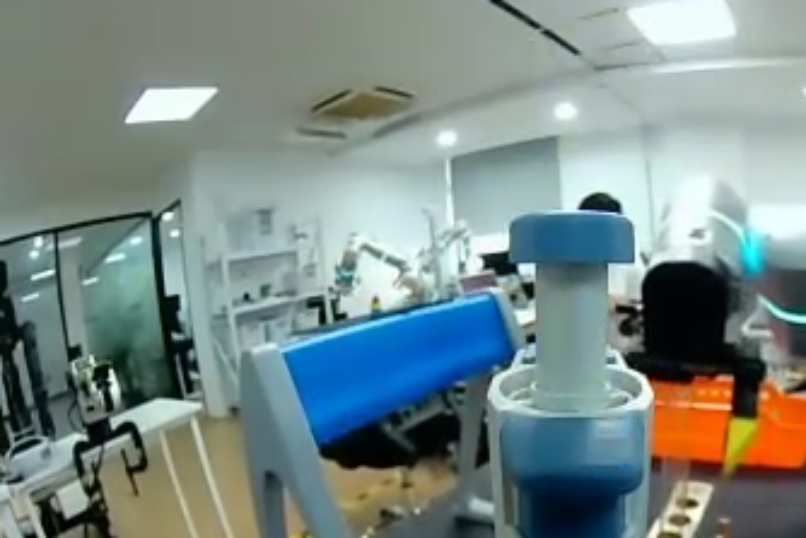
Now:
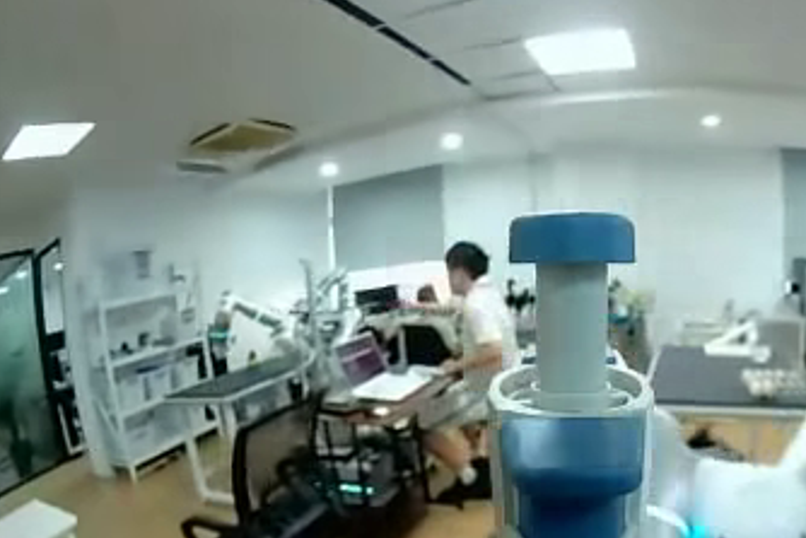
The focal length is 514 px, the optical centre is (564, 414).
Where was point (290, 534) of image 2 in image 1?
[410, 425]
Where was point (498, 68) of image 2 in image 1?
[606, 38]
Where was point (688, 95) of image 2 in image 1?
[790, 64]
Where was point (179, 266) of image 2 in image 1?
[301, 225]
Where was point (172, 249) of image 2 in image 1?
[294, 209]
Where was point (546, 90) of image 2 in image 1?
[653, 60]
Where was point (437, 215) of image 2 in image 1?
[555, 186]
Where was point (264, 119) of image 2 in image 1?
[384, 87]
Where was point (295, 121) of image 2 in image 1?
[414, 90]
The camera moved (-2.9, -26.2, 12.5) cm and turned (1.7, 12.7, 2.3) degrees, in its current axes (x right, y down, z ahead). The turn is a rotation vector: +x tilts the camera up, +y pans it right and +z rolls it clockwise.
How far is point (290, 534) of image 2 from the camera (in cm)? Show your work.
Match in image 1: (410, 425)
Lens distortion: too large to triangulate
Estimated depth ~ 141.4 cm
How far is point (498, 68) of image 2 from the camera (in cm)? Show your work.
Match in image 1: (606, 38)
Lens distortion: too large to triangulate
Estimated depth ~ 283.3 cm
